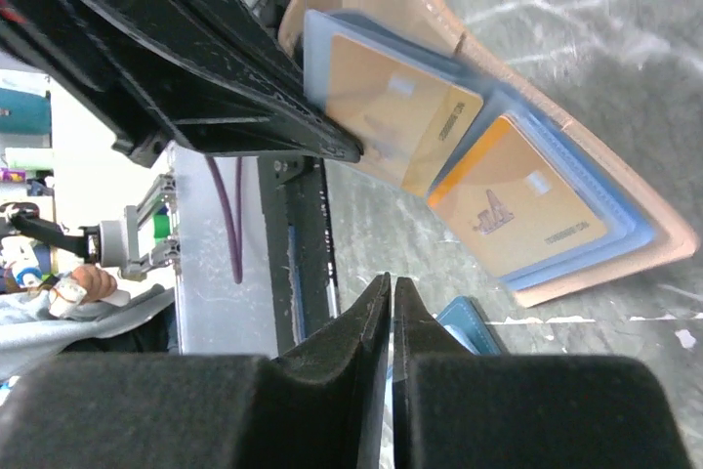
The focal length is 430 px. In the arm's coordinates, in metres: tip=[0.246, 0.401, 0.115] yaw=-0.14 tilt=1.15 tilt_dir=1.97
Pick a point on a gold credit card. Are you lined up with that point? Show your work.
Gold credit card: pixel (401, 107)
Where the gripper would land if lowered straight down: (546, 273)
Offset right in the picture: about -0.001 m
Offset up in the picture: about 0.065 m
Picture right, in the arm's axes = (cos(yaw), sin(yaw)) = (cos(-0.14), sin(-0.14)) = (0.990, -0.140)
Picture up, in the arm's axes = (-sin(yaw), cos(yaw)) = (0.140, 0.990)
Move = offset right * picture right + offset up * picture up = -0.001 * (0.990, -0.140) + 0.065 * (0.140, 0.990) = (0.008, 0.064) m
New position = tip + move = (0.246, 0.401) + (0.008, 0.064) = (0.254, 0.465) m
Length of the move = sqrt(0.008^2 + 0.064^2) = 0.064 m
Lined up (within 0.02 m)? 0.064 >= 0.02, so no
